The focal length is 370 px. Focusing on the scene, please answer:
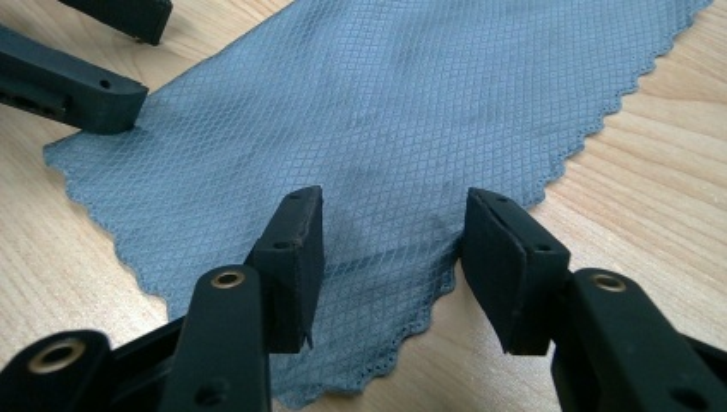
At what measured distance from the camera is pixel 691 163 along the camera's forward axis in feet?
0.407

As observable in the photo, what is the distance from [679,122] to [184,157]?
175 millimetres

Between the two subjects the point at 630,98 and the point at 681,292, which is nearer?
the point at 681,292

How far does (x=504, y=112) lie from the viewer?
0.135m

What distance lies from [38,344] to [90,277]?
0.217ft

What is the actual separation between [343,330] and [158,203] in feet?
0.209

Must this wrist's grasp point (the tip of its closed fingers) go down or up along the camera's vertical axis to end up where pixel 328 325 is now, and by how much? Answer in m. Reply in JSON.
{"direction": "down", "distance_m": 0.025}

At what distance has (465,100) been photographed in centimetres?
13.7

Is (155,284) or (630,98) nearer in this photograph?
(155,284)

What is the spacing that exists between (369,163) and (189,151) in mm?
62

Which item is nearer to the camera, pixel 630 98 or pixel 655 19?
pixel 630 98

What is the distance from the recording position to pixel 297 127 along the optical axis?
0.435 ft

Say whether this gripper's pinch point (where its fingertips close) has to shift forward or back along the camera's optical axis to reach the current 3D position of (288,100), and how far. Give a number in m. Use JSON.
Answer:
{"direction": "forward", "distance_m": 0.026}

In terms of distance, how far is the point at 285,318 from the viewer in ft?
0.223

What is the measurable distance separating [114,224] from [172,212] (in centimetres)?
2.5

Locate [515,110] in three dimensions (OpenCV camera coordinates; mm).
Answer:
(55, -34, 135)

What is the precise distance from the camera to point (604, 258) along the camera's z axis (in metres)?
0.109

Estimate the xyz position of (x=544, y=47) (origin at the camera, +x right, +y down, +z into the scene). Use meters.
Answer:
(0.074, -0.064, 0.150)

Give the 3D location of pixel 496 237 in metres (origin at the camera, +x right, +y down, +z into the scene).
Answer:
(0.028, 0.007, 0.077)

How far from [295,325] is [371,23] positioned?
0.431 feet

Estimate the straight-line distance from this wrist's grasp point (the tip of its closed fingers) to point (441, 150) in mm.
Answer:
34

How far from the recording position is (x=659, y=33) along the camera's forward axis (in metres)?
0.153

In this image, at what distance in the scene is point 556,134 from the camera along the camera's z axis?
0.130m

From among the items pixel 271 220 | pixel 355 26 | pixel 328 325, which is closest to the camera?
pixel 271 220

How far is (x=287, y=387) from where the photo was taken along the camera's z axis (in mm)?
84

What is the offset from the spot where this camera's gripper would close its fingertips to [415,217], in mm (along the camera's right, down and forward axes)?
(8, -3, 4)

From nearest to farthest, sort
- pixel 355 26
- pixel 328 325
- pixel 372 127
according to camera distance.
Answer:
1. pixel 328 325
2. pixel 372 127
3. pixel 355 26
